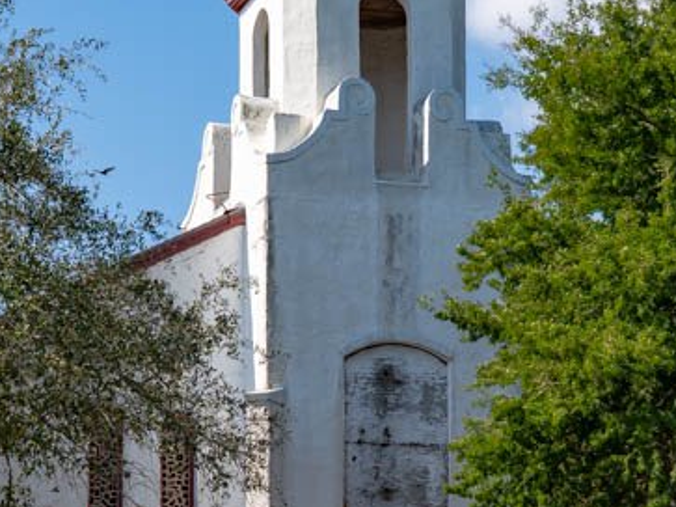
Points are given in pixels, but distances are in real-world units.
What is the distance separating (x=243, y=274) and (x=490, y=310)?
223 inches

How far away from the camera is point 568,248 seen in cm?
2169

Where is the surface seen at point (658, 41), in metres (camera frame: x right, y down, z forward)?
(3.42, -2.25, 21.32)

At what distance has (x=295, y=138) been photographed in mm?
28637

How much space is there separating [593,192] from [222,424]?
5.38 metres

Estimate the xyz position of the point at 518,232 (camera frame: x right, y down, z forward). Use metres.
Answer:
(2.01, -0.24, 22.10)

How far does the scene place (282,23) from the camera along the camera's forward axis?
29070mm

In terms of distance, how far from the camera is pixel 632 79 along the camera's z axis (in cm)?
2112

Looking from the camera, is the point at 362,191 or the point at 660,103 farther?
the point at 362,191

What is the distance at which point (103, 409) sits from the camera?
19506 millimetres

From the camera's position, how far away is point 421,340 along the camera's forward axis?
27.7 meters

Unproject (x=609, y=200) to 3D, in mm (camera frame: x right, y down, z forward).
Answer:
(2899, -565, 21232)

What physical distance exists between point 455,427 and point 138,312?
8342 millimetres

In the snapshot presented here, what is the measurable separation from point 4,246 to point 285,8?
1170 centimetres

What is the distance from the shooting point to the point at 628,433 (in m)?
19.7

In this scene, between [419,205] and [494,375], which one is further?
[419,205]

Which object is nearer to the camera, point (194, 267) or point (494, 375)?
point (494, 375)

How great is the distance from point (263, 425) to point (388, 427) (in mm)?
2313

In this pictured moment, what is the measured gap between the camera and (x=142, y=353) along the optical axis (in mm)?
19709

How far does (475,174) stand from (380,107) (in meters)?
3.31

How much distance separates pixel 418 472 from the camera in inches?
1081
